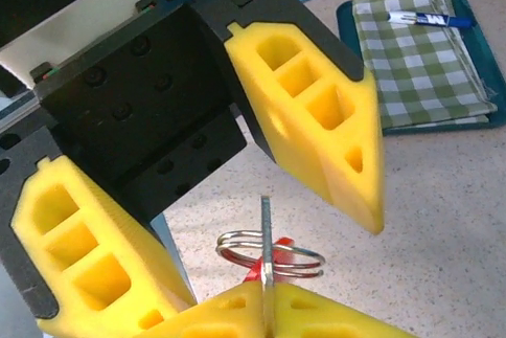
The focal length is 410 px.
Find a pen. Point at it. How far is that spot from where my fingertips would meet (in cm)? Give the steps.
Where the fingertips would meet: at (271, 303), depth ≈ 9.3 cm
Pen: at (429, 19), depth ≈ 66.6 cm
Ahead = object depth − fingertip depth = 66.6 − 9.3 = 57.3 cm
Right of the fingertips ≈ 26.7 cm
Down from the fingertips ≈ -25.1 cm
Total distance = √(ahead² + right² + down²) = √(57.3² + 26.7² + (-25.1)²) = 68.0 cm
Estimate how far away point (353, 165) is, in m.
0.10
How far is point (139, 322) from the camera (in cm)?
8.7
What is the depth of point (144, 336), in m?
0.07
